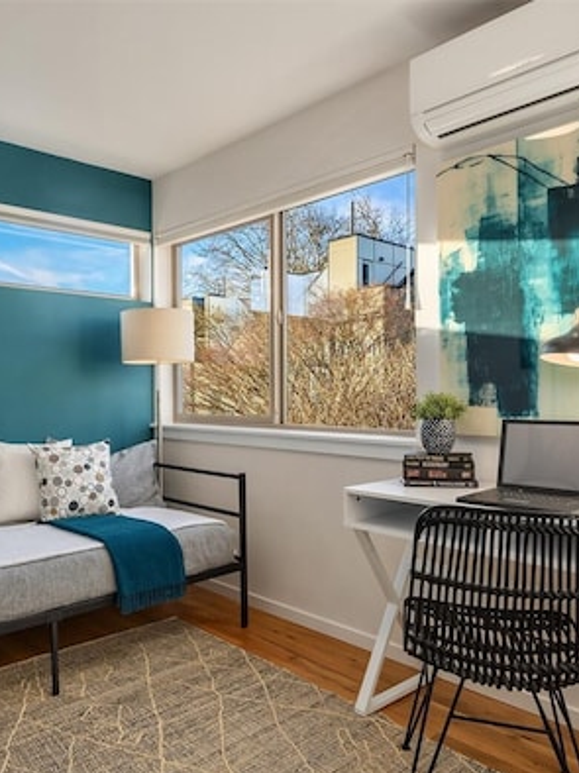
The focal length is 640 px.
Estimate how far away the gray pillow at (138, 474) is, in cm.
363.5
